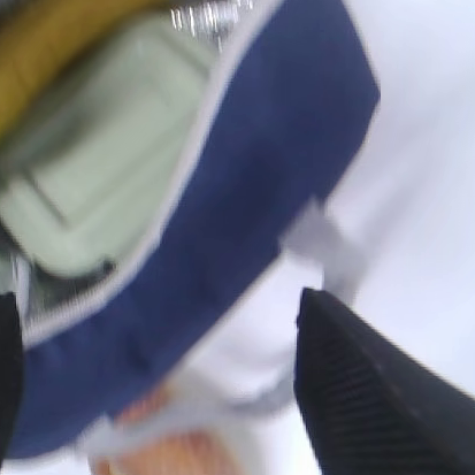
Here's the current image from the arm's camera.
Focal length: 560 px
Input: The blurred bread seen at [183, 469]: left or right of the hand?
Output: I'm going with right.
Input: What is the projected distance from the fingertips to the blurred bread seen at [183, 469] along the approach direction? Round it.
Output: 11 cm.
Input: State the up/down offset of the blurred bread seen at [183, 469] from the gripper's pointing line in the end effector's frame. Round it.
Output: Looks like 16 cm down.
